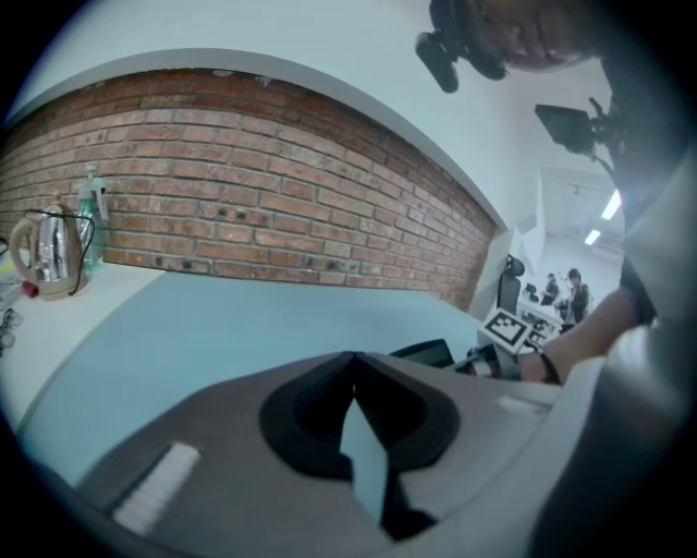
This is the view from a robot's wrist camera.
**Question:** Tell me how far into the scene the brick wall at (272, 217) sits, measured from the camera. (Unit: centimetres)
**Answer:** 48.2 cm.

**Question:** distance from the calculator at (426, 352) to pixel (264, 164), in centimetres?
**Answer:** 62.5 cm.

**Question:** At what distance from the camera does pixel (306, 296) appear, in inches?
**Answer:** 20.3 in.

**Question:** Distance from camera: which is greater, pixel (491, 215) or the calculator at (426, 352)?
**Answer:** Pixel (491, 215).

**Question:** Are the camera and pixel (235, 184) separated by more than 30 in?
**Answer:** No.

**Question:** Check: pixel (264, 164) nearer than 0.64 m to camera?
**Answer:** Yes.

